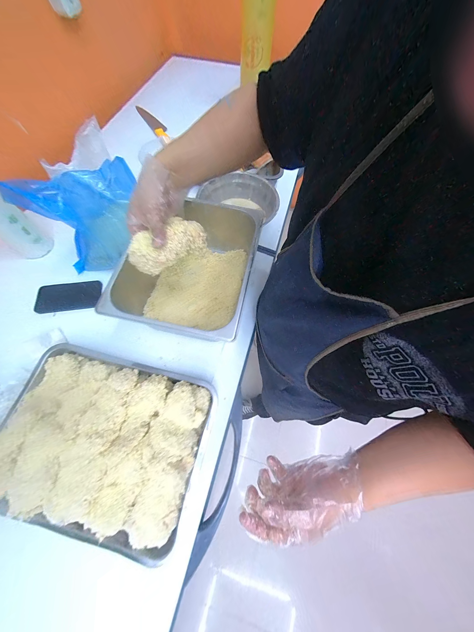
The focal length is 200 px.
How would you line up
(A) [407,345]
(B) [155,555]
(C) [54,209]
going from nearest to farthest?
(A) [407,345] < (B) [155,555] < (C) [54,209]

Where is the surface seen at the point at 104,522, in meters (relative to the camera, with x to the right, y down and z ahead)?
(-0.214, 0.334, 0.326)

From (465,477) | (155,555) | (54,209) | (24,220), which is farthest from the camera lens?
(24,220)

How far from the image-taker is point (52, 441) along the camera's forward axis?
1.160 feet

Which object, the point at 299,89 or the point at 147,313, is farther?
the point at 147,313

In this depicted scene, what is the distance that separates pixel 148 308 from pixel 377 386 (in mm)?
471

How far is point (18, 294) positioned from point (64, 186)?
0.340 meters

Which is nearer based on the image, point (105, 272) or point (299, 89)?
point (299, 89)

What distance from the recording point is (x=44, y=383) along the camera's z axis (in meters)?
0.415

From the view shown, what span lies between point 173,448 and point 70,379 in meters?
0.260

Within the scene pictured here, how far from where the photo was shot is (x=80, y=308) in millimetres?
532

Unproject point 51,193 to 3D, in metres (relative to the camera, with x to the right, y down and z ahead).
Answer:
(-0.360, -0.238, 0.392)

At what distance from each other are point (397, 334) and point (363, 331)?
0.090 ft

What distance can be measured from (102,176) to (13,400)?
48.9 centimetres

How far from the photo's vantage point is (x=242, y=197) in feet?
2.242

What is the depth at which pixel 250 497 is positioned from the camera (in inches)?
11.10

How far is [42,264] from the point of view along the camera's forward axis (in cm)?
58.0

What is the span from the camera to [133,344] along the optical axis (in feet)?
1.610

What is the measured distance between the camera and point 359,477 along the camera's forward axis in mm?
276

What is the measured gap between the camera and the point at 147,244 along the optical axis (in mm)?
338

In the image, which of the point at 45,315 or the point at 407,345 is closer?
the point at 407,345

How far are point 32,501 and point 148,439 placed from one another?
0.206 metres

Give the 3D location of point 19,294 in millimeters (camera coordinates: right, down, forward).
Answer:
(-578, -57, 536)
